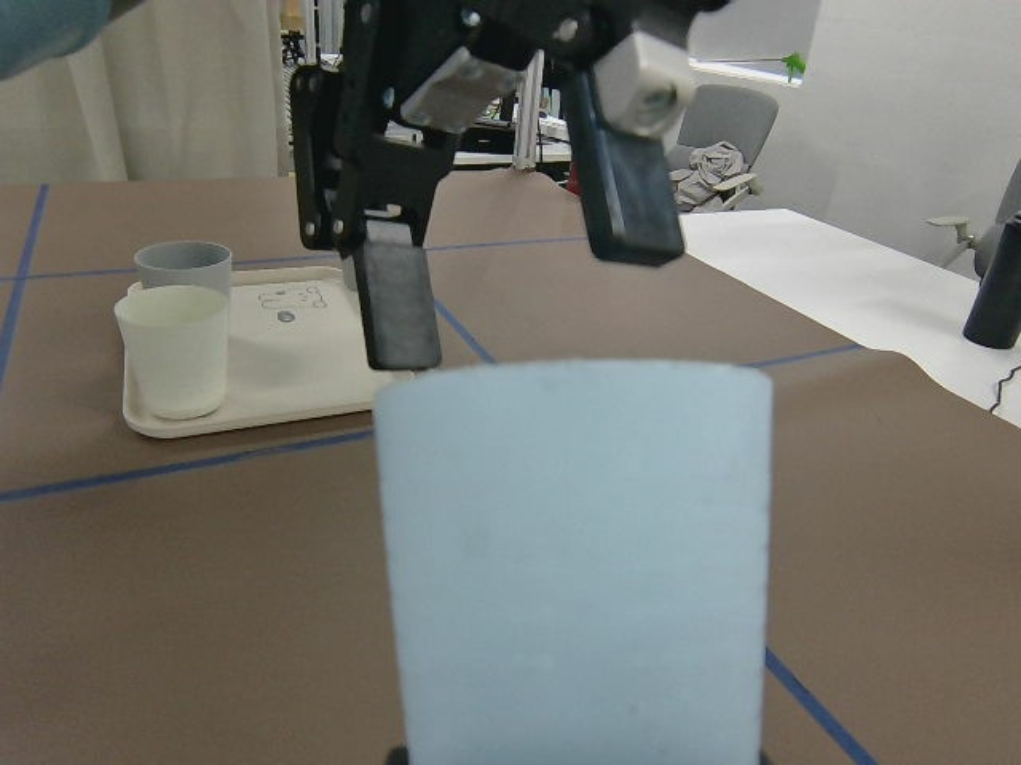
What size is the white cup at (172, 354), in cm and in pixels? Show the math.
True span ≈ 10.0 cm
Opposite edges: (172, 286), (172, 418)
Span in the image = 418 - 286 = 132 px
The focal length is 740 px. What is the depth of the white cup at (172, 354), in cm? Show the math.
Distance from the camera = focal length × true span / span in the image = 740 × 10.0 / 132 = 56.1 cm
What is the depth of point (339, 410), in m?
0.581
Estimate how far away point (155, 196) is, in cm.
106.4
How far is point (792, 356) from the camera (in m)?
0.753
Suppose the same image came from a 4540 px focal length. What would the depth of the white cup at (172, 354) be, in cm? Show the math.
Distance from the camera = focal length × true span / span in the image = 4540 × 10.0 / 132 = 343.9 cm
